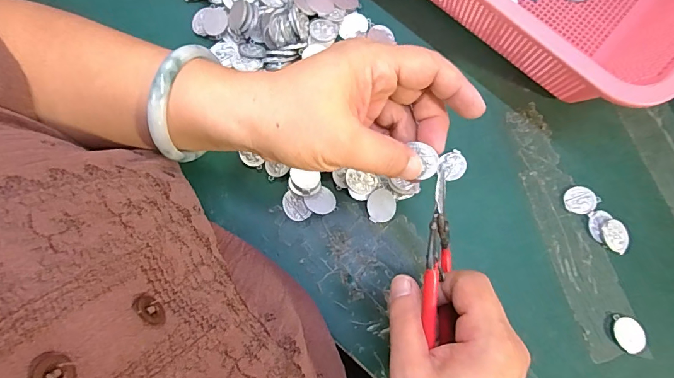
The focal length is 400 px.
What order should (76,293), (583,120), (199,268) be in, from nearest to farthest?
1. (76,293)
2. (199,268)
3. (583,120)

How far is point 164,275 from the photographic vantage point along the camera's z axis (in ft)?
0.58

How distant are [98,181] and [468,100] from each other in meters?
0.18

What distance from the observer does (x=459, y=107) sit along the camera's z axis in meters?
0.21

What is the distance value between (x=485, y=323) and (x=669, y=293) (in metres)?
0.20

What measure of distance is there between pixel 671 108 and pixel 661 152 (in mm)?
39

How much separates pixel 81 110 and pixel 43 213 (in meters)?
0.10

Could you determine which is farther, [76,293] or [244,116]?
[244,116]

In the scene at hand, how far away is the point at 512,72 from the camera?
1.097 ft

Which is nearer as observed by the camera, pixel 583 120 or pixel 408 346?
pixel 408 346

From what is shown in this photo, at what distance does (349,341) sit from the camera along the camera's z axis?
0.953 ft

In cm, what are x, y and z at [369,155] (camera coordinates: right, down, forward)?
(1.7, -1.7, 20.6)

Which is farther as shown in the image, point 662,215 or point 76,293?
point 662,215

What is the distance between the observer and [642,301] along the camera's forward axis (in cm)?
29.8

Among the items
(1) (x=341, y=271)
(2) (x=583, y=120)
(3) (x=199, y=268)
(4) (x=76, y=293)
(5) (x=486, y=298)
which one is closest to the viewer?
(4) (x=76, y=293)

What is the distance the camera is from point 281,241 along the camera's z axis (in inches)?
11.87

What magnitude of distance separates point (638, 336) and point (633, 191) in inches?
4.31

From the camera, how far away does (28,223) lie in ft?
0.47

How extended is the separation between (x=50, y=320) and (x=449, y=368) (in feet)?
0.57

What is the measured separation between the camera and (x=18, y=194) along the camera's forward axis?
0.15 m

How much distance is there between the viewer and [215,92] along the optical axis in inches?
8.13

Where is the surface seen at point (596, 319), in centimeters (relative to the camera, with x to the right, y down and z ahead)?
(19.2, 9.7, 29.4)

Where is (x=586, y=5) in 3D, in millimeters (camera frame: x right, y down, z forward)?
(214, -157, 343)
